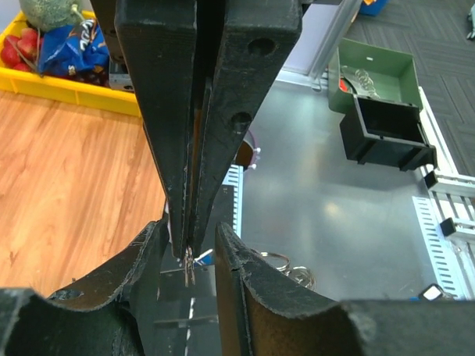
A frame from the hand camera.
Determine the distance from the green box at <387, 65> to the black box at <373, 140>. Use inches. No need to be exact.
About 14 in.
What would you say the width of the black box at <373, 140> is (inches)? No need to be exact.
About 7 in.
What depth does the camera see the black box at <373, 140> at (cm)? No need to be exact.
About 62 cm.
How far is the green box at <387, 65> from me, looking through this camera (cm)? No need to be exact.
About 84 cm.
